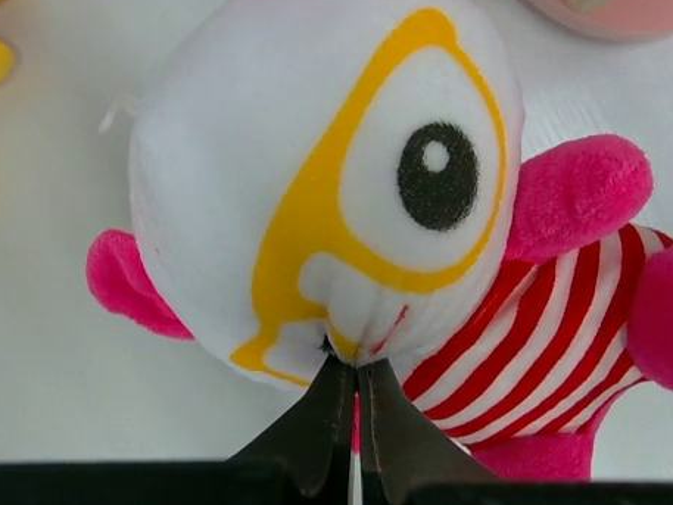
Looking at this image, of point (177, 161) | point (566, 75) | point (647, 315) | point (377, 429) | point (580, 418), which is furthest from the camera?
point (566, 75)

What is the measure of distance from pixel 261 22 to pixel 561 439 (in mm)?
139

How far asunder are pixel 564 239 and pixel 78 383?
0.32 m

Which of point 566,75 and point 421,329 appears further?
point 566,75

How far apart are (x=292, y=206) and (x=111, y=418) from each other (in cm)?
29.7

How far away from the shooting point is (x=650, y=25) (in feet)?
1.04

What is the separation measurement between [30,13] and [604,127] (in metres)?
0.34

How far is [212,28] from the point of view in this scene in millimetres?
120

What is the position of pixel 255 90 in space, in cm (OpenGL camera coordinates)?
(-1.5, 3.1, -11.2)

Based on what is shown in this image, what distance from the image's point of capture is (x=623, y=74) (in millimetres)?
343

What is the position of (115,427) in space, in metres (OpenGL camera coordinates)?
(-0.137, -0.109, -0.354)

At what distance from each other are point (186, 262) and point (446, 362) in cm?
7.0

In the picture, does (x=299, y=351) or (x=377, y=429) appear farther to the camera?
(x=299, y=351)

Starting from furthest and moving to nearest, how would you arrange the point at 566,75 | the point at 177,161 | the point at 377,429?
1. the point at 566,75
2. the point at 177,161
3. the point at 377,429

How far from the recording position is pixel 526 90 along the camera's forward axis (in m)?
0.34

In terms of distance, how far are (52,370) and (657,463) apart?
0.39 m

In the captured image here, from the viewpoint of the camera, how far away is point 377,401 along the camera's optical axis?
4.00 inches

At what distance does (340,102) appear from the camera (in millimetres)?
111

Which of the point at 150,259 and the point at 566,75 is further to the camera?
the point at 566,75

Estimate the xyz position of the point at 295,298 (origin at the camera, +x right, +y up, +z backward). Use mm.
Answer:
(-8, -10, -119)

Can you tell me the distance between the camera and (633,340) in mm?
146

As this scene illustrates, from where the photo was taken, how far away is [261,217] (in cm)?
11.4

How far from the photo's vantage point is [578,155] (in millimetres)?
131
